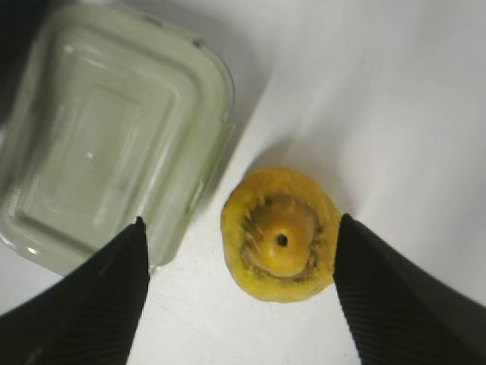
Say how far the tool tip is from the lunch box @ (99, 152). Answer in a sentence.
The straight-line distance between the gripper tips and the lunch box @ (99, 152) is 95 mm.
What distance is the pear @ (281, 232) from the robot's fingertips? Answer in a sentence.
Measured from the fingertips, the pear @ (281, 232) is 32 mm away.
